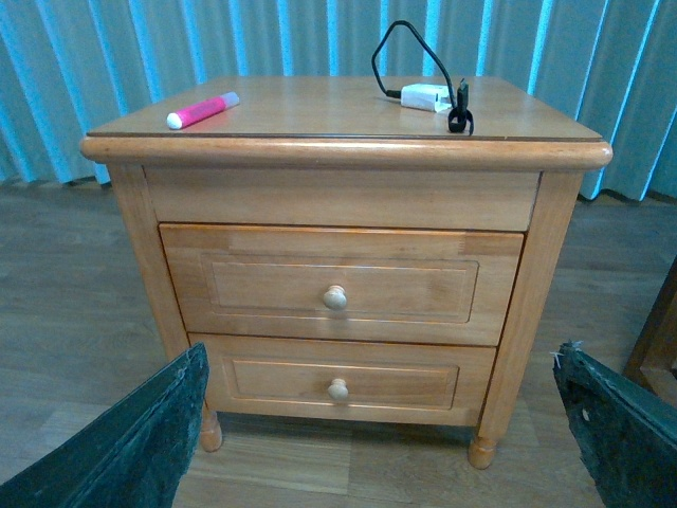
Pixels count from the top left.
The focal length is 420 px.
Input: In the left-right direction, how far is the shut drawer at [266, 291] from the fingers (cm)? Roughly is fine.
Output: left: 9
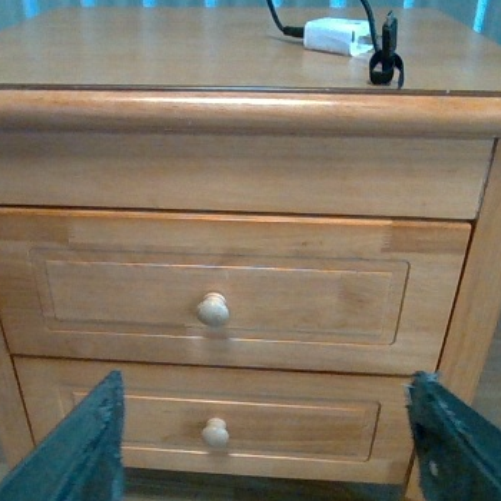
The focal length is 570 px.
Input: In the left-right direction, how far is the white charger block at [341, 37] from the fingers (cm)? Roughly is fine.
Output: right: 10
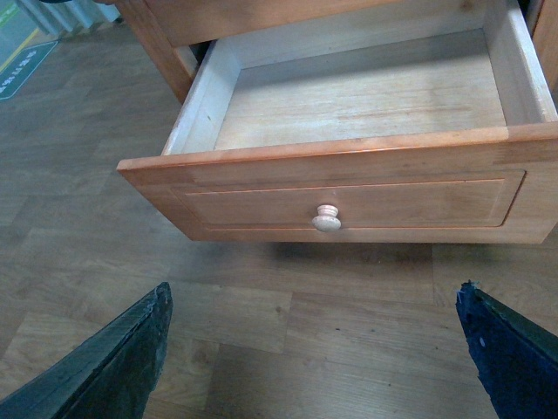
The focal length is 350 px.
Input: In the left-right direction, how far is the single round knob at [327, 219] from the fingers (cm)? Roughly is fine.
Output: right: 3
